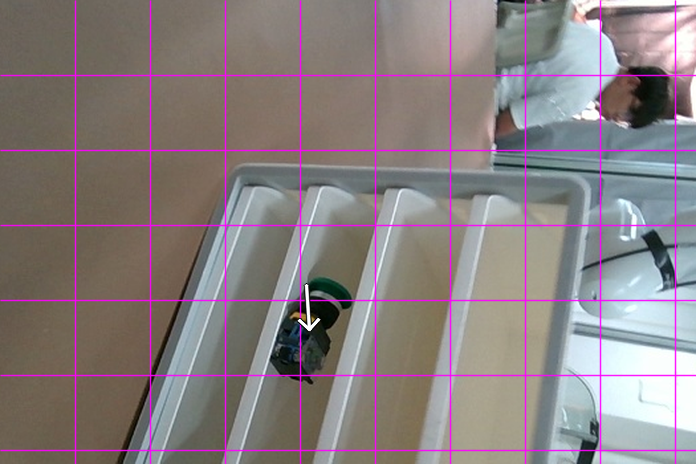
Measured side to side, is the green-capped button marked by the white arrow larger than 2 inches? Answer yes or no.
No.
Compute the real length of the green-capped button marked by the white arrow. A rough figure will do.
The longest side of the green-capped button marked by the white arrow is approximately 3 inches.
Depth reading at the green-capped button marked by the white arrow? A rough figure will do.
From the lens, the green-capped button marked by the white arrow is about 15 inches away.
